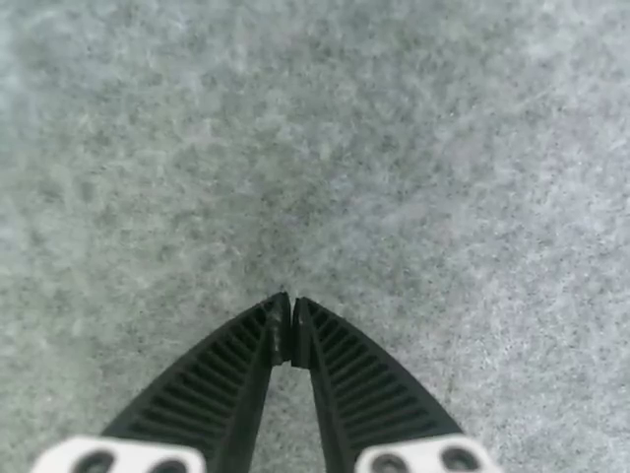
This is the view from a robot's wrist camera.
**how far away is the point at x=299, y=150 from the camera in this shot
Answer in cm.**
12.8 centimeters.

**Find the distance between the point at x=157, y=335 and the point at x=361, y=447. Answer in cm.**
7.8 centimeters.

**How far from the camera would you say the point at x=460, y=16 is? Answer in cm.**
12.7 centimeters.

